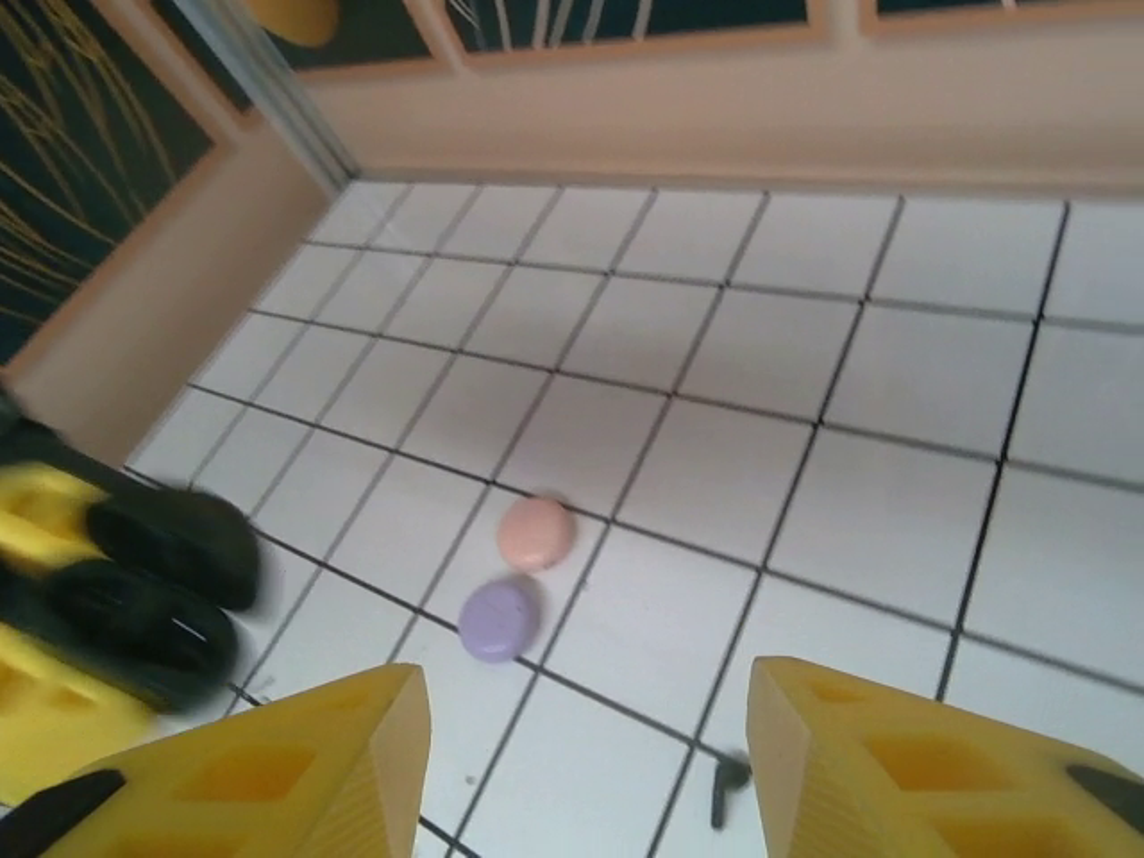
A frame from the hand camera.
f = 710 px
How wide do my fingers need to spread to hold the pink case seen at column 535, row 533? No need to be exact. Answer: The real-world width of the pink case seen at column 535, row 533 is close to 2 inches.
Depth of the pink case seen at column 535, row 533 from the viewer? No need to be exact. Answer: As far as I can tell, the pink case seen at column 535, row 533 is 17 inches from the camera.
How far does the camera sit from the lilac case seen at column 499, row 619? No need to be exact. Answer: The lilac case seen at column 499, row 619 is at a depth of 16 inches.
